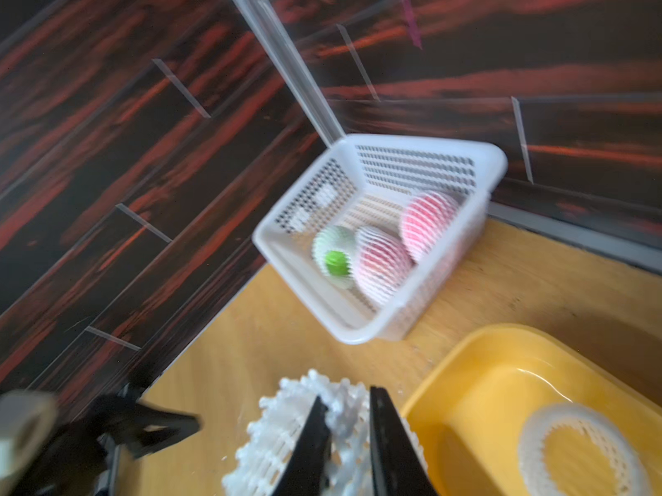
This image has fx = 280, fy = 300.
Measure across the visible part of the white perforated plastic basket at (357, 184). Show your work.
True size: about 26.8 cm
Edge pixels: (308, 308), (445, 139)
Size in the image = sqrt((445 - 308)^2 + (308 - 139)^2) = 218 px
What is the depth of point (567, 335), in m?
0.266
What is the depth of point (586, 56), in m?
0.206
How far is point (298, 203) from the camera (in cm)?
54.2
